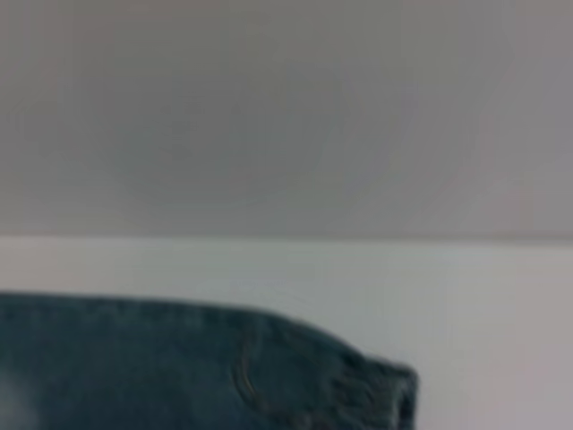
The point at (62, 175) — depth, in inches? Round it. Close to 20 in.
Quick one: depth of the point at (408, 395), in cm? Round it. I'd estimate 35 cm.
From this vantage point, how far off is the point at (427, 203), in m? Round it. It's about 0.45 m away.
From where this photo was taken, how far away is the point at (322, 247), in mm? I'd say 491 mm.
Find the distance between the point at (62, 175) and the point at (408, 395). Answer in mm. Around 361 mm, point to point.
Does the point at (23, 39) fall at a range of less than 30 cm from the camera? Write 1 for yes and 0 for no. 0
